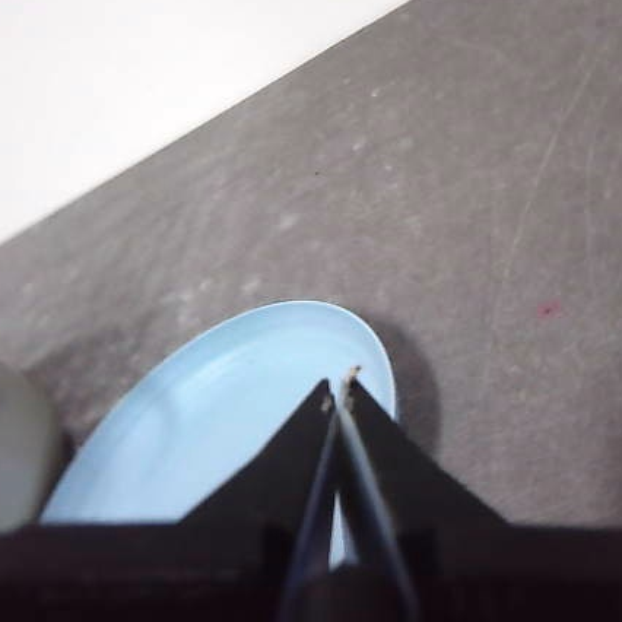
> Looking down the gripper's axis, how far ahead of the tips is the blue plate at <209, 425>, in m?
about 0.184 meters
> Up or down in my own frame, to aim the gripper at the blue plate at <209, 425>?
down
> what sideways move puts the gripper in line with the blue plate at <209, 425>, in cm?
6.9 centimeters to the left
